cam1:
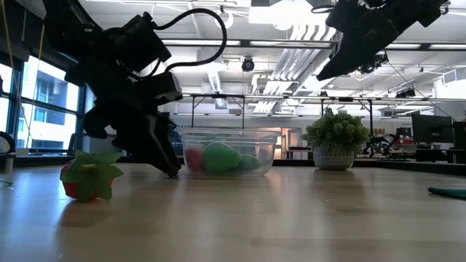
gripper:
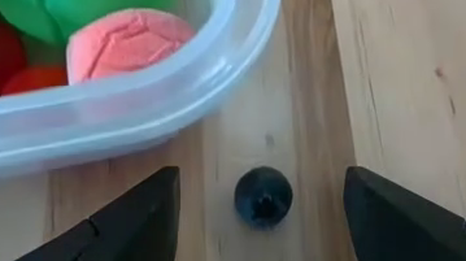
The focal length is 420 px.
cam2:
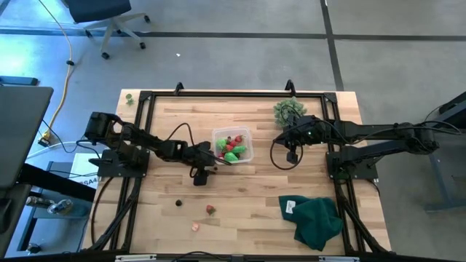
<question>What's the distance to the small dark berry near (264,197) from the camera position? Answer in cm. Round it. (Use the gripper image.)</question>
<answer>11</answer>
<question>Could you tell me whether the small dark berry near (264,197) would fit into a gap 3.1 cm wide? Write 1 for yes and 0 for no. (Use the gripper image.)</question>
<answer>1</answer>
